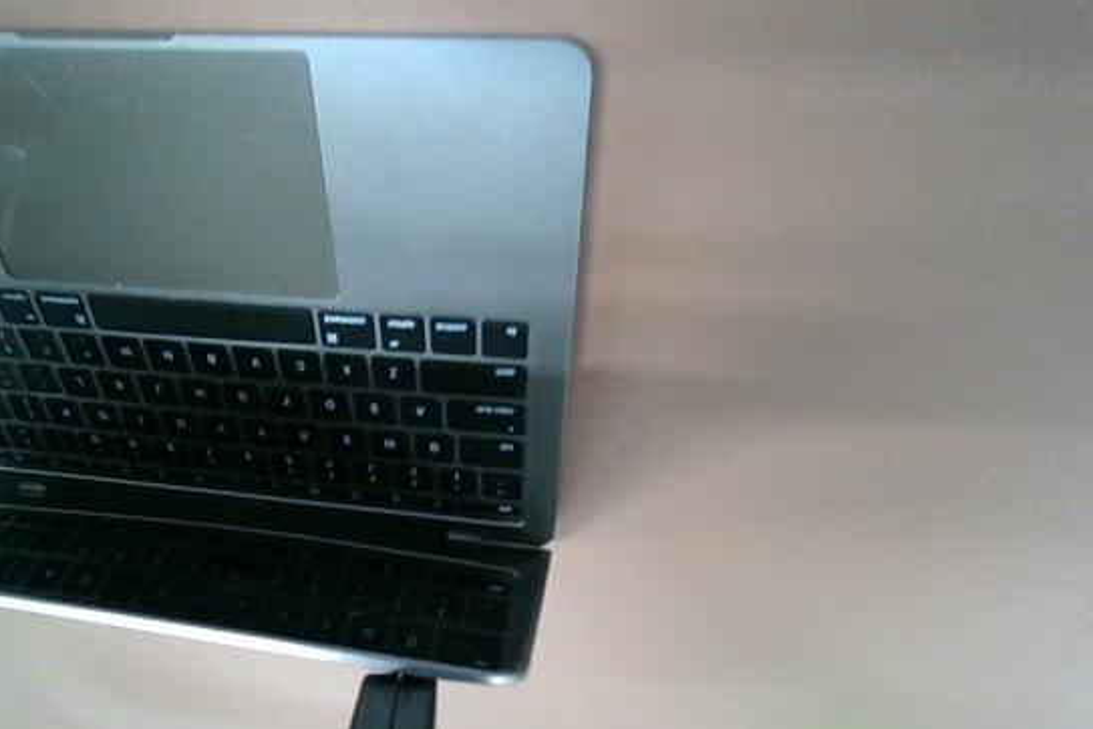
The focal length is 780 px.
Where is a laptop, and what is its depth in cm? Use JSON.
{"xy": [218, 303], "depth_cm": 29.3}
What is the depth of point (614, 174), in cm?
24.5
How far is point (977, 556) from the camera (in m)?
0.32
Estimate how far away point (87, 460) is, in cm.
36.5
